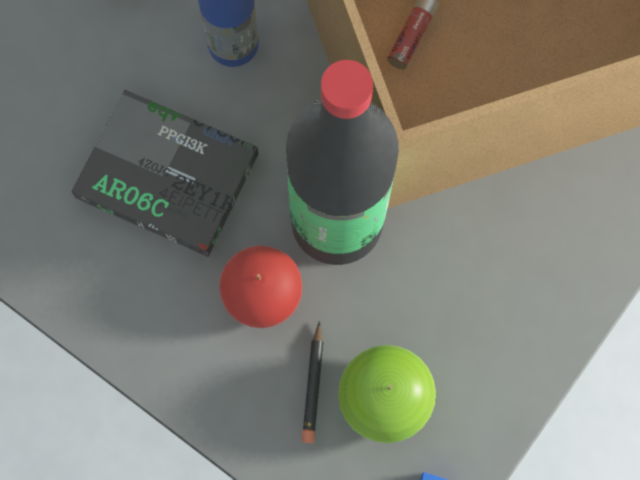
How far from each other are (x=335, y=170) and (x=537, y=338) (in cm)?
28.1

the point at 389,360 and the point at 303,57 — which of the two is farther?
the point at 303,57

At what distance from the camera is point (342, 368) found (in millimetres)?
956

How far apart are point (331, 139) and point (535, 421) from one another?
1.080 ft

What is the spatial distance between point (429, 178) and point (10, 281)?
34.8 cm

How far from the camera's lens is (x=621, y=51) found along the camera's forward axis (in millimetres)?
1021

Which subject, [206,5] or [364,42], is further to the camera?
[206,5]

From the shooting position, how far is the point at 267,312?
917mm

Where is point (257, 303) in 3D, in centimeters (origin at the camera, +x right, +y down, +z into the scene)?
(-4.8, 4.8, 91.3)

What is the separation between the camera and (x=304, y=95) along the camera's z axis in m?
1.01

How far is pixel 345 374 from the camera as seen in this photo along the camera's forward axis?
0.91 meters

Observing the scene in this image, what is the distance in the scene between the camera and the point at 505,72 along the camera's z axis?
1016 mm

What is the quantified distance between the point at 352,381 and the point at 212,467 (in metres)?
0.68

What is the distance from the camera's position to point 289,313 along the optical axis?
93.1 centimetres

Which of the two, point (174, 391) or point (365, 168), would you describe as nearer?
point (365, 168)

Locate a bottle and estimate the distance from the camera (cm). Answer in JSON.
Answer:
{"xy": [340, 168], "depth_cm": 77.0}

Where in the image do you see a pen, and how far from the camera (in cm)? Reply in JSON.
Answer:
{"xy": [313, 387], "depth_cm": 94.3}

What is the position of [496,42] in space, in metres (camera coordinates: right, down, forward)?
(0.151, -0.169, 1.023)

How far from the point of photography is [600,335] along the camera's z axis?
0.96 metres
